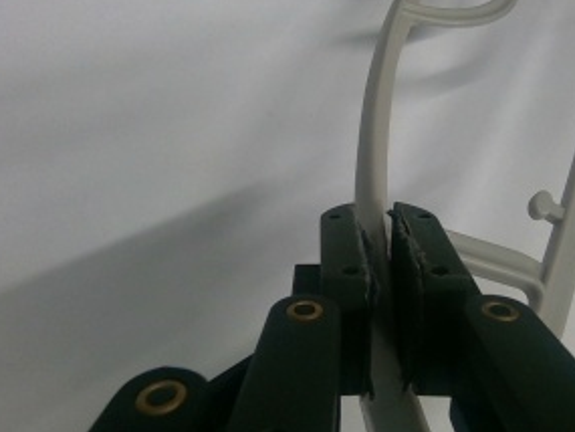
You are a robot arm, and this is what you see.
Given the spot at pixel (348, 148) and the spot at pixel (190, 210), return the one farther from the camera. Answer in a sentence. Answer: Seen from the camera, of the spot at pixel (348, 148) and the spot at pixel (190, 210) the further one is the spot at pixel (348, 148).
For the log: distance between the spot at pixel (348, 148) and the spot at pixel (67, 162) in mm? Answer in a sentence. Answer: A string stretched from the spot at pixel (348, 148) to the spot at pixel (67, 162) would measure 103 mm.
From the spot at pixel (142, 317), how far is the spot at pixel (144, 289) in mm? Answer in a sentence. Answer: The distance from the spot at pixel (142, 317) to the spot at pixel (144, 289) is 8 mm.
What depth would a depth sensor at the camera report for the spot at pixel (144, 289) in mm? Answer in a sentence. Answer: The range from the camera to the spot at pixel (144, 289) is 139 mm.
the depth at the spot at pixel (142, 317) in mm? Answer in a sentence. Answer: From the viewpoint of this photo, the spot at pixel (142, 317) is 137 mm away.
